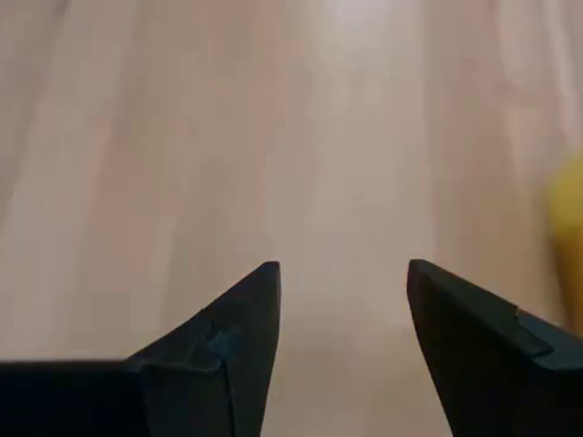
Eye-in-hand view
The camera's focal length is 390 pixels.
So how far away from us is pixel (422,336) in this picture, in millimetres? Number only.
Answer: 96
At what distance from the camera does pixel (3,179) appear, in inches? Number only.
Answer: 9.0
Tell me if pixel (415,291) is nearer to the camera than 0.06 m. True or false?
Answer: False.
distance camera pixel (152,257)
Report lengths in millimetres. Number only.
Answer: 213
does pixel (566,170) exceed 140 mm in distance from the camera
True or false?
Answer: True.
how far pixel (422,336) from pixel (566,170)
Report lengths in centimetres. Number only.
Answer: 16.7
